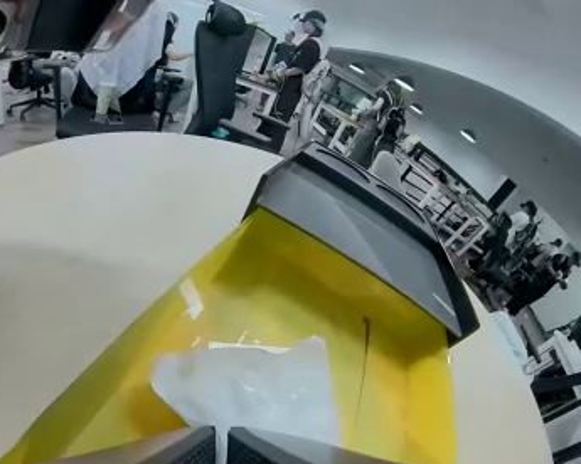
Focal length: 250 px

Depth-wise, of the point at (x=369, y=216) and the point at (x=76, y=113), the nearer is the point at (x=369, y=216).
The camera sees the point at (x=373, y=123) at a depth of 358.4 centimetres.
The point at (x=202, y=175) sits 34.4 centimetres from the camera.
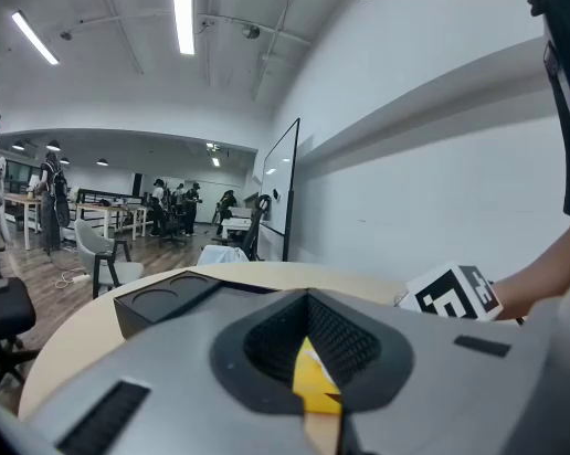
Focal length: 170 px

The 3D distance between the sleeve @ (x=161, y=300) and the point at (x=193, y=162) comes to 504.2 centimetres.
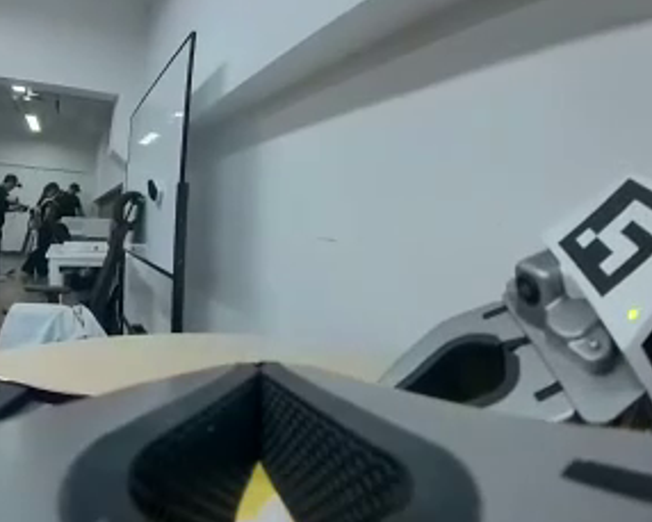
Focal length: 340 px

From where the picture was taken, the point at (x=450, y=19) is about 62.5 centimetres away.
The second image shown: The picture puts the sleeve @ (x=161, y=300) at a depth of 26.7 centimetres.
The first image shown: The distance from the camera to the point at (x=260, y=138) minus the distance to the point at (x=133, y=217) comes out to 94.6 centimetres.
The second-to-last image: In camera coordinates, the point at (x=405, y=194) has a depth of 60.8 centimetres.
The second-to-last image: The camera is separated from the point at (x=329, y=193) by 119.0 centimetres.
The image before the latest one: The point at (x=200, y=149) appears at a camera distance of 423.0 centimetres.
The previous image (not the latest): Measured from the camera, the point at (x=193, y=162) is 427.2 centimetres away.
